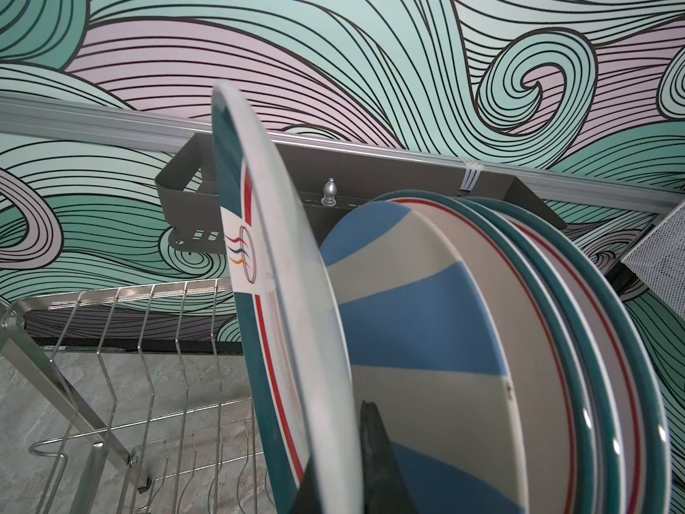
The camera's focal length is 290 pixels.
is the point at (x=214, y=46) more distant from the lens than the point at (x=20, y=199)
no
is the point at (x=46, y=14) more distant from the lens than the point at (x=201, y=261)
no
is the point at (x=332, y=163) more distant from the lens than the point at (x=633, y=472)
yes
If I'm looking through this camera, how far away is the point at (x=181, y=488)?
approx. 40.8 centimetres
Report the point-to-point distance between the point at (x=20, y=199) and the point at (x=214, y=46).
approx. 33.8 centimetres
